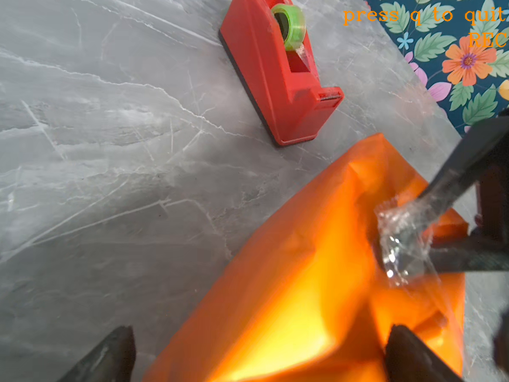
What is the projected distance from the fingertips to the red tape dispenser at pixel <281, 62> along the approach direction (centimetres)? 22.8
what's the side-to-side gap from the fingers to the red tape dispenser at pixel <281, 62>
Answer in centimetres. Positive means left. -1.5
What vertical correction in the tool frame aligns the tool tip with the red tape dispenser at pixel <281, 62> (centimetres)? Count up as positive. 5.5
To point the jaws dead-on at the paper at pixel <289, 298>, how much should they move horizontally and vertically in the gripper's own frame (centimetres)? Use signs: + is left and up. [-0.7, 1.8]
